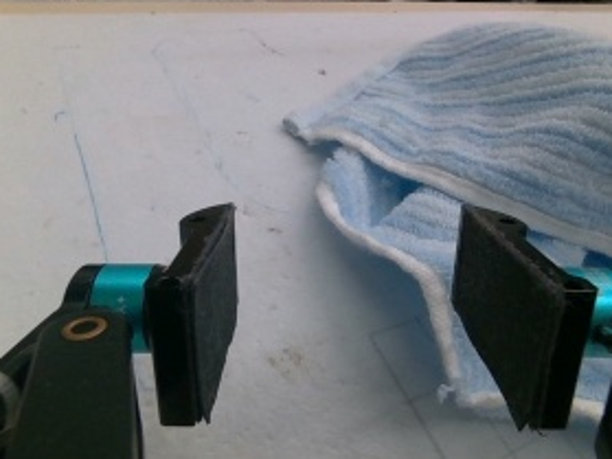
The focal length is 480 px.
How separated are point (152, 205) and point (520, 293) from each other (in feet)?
0.467

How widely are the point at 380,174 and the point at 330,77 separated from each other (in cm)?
11.6

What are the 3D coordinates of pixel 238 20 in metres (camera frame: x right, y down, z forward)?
(-0.047, -0.144, 0.324)

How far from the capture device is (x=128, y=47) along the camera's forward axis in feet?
0.887

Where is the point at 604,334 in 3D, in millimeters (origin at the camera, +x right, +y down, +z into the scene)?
(45, 16, 72)

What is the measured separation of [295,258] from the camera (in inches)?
6.93

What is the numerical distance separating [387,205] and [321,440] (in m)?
0.092

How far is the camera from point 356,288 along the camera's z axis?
0.559 ft

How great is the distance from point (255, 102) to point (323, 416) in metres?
0.169

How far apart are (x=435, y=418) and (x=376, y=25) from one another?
0.308 m

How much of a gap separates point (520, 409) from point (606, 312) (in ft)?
0.065

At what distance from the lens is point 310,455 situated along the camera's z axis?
127 mm

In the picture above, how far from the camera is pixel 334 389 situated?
5.57 inches

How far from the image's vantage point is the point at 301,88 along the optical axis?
27.0 cm

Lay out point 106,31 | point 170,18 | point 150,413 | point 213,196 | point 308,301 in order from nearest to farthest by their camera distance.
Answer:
point 150,413 → point 308,301 → point 213,196 → point 106,31 → point 170,18

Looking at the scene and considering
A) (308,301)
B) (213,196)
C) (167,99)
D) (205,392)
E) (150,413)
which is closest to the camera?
(205,392)

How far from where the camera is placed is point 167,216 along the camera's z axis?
18.0 cm

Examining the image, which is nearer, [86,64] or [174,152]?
[174,152]

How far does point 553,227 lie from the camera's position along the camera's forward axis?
0.176 m

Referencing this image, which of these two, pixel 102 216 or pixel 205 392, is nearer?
pixel 205 392

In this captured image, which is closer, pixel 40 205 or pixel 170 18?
pixel 40 205

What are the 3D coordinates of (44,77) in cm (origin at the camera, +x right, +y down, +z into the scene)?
(-13.0, -7.6, 23.3)

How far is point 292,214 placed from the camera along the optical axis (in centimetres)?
19.3
